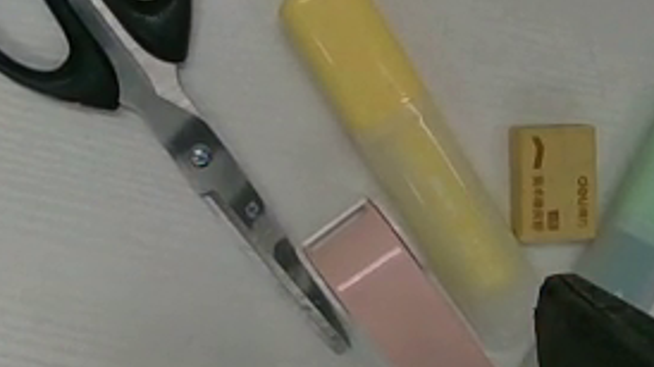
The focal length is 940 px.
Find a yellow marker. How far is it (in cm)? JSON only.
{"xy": [337, 29], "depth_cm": 24.8}
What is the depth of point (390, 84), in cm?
25.0
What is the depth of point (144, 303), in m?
0.268
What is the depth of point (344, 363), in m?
0.274
